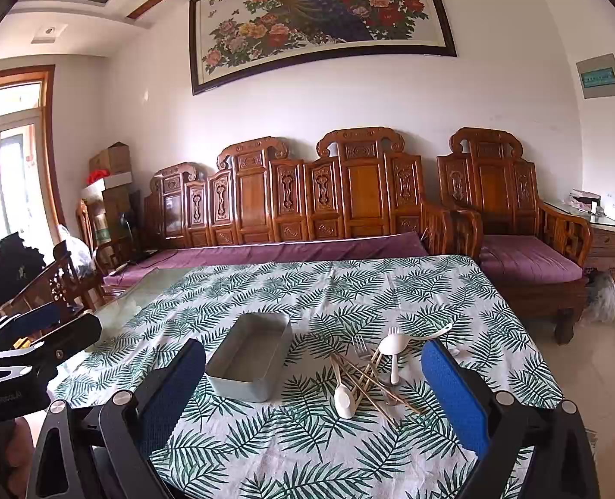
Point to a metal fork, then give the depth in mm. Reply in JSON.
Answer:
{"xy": [360, 346], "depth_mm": 503}

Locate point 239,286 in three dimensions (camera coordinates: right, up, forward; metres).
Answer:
(-0.224, -0.120, 0.844)

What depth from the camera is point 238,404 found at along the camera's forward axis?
1.286 feet

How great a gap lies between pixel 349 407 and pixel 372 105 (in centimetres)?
155.9

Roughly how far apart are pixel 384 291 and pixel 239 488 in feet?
1.92

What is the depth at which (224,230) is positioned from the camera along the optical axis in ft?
5.75

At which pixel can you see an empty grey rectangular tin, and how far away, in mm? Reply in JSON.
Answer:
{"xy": [251, 359], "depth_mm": 503}

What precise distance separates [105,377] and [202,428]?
0.33m

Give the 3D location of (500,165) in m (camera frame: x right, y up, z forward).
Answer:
(1.152, 0.534, 1.235)

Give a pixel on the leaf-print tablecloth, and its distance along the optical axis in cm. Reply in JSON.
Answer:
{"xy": [315, 451], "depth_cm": 29.4}

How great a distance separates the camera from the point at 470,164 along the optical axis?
4.251 ft

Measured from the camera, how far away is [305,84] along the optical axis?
56.77 inches

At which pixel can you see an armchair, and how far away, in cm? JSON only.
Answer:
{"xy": [526, 263], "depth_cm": 86.1}

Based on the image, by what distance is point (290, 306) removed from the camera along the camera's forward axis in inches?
27.20

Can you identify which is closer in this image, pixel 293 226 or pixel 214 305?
pixel 214 305

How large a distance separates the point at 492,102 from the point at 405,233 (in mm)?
1069

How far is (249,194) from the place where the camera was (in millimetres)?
1679

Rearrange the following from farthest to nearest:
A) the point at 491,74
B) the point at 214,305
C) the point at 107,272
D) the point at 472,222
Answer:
the point at 107,272 > the point at 491,74 > the point at 472,222 > the point at 214,305

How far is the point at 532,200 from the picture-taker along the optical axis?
118.8cm

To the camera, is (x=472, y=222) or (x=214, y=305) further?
(x=472, y=222)

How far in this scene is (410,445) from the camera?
27.4 cm
